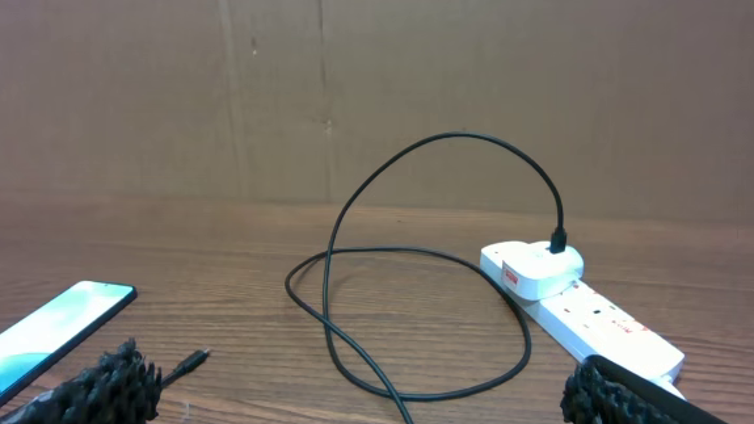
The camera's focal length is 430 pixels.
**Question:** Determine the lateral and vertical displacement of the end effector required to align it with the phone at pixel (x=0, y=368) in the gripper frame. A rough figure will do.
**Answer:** left 30 centimeters / down 18 centimeters

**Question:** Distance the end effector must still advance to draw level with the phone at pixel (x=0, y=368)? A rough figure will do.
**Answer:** 19 centimeters

